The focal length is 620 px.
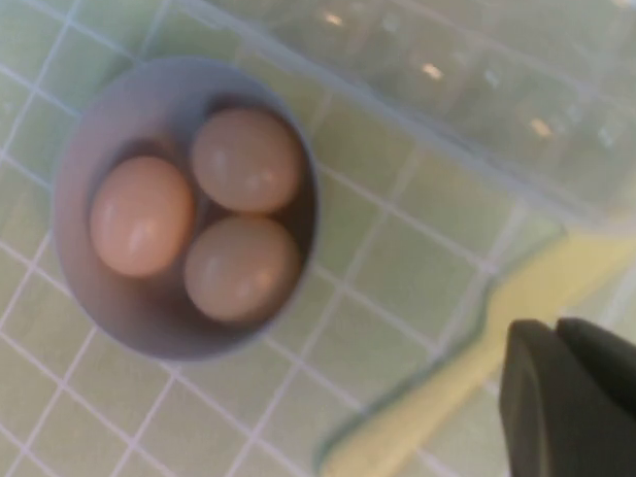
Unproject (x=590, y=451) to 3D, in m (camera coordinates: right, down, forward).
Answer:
(0.030, 0.024, 0.070)

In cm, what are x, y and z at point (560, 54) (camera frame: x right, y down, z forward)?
(9.9, -7.6, 26.1)

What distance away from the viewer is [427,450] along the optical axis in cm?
26.7

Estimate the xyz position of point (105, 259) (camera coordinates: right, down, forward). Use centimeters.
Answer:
(-9.0, 0.9, 26.4)

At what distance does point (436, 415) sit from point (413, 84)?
0.144m

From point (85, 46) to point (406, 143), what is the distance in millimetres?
179

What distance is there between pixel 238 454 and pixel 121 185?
134mm

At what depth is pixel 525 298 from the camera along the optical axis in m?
0.259

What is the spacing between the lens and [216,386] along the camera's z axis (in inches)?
11.64

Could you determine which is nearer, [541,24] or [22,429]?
[541,24]

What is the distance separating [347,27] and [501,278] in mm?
133

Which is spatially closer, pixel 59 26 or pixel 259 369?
pixel 259 369

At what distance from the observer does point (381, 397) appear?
0.898 ft

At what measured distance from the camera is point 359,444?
10.76 inches

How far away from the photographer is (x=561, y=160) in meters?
0.258

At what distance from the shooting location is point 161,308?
27.7 cm

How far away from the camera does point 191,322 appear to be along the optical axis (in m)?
0.271

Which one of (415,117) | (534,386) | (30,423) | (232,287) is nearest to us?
(534,386)

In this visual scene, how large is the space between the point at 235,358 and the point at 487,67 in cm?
17.3

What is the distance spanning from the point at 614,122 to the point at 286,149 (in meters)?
0.132

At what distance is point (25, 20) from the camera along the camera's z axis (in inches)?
13.45

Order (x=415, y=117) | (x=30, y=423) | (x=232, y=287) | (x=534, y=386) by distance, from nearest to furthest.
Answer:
(x=534, y=386) → (x=232, y=287) → (x=415, y=117) → (x=30, y=423)
